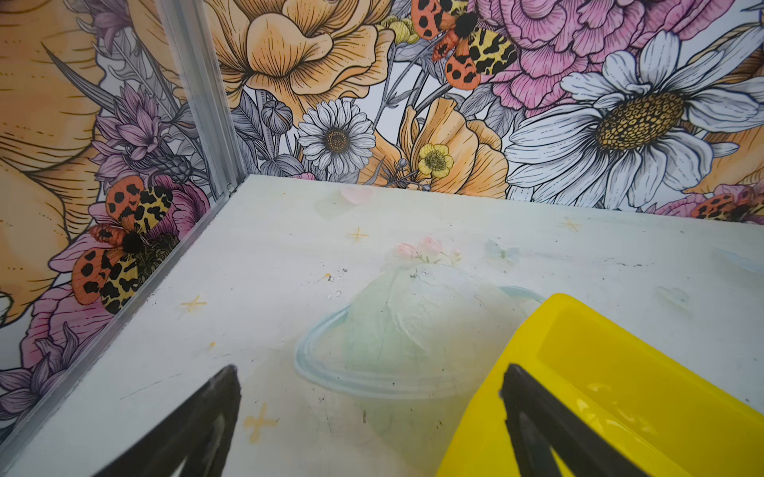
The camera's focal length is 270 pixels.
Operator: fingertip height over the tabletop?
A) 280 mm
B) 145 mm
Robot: B)
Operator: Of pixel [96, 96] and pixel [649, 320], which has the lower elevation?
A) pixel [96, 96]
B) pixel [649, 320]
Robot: B)
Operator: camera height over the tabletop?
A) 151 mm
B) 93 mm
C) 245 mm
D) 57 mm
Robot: C)
